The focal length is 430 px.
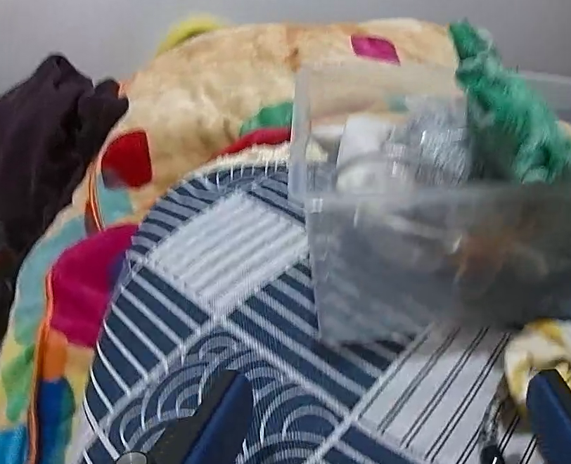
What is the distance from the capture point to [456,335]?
0.549 feet

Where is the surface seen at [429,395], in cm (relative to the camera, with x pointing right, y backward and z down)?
(5.2, -14.6, 6.1)

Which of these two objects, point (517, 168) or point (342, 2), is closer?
point (517, 168)

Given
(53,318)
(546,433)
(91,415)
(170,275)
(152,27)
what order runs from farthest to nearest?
(152,27), (53,318), (170,275), (91,415), (546,433)

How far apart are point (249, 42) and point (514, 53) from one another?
4.554 ft

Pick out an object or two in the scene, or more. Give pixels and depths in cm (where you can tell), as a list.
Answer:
- colourful blanket (264, 89): 62.8 cm
- green knit cloth (503, 117): 11.2 cm
- clear plastic bin (539, 258)

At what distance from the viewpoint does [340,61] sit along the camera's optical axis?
2.161 feet

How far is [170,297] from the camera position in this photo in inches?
7.99

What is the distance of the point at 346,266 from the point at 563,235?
81 millimetres

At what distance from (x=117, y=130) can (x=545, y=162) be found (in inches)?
23.97

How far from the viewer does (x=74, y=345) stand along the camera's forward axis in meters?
0.368

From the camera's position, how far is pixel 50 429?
0.298 m

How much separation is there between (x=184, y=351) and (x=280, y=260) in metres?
0.067

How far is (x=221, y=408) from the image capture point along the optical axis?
0.098 metres

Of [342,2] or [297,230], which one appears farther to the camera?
[342,2]

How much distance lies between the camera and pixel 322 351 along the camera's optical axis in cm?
16.8

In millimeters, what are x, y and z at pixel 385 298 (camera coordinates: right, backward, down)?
(37, -155, 25)

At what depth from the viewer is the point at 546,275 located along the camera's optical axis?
0.483ft
